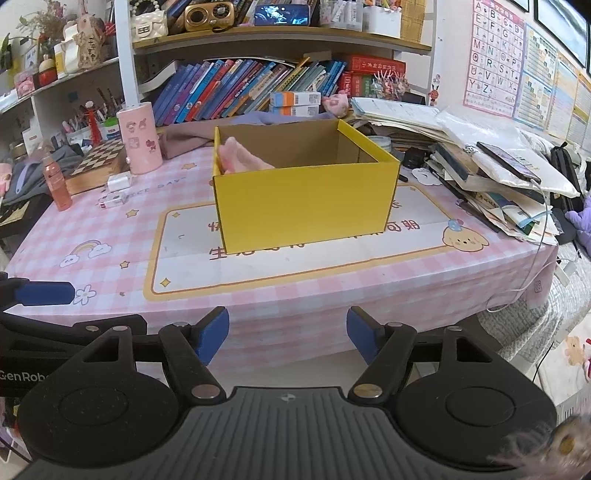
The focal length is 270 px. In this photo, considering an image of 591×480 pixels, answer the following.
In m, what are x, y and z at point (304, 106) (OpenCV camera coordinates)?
(0.055, -0.421, 0.761)

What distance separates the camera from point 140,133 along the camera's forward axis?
52.6cm

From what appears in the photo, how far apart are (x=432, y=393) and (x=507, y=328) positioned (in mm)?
863

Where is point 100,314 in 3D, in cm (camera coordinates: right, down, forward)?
(-23.6, 8.7, 28.5)

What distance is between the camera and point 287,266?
1.173 ft

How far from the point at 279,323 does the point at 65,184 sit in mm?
558

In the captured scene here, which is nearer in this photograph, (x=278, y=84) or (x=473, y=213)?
(x=473, y=213)

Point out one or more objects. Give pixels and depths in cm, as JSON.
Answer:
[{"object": "open yellow cardboard box", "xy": [305, 207], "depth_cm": 34.7}, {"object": "pink plush toy", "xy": [240, 159], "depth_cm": 37.6}]

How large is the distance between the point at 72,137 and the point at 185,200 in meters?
0.72

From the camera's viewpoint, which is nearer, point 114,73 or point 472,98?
point 114,73

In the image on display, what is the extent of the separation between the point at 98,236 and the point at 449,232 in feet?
1.99

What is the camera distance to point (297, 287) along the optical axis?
0.33m

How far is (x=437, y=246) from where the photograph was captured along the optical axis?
387 millimetres

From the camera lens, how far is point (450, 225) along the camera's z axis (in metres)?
0.43

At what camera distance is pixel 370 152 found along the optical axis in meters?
0.40

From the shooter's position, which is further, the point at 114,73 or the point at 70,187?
the point at 114,73

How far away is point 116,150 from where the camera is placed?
605 millimetres

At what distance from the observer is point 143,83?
0.62 meters
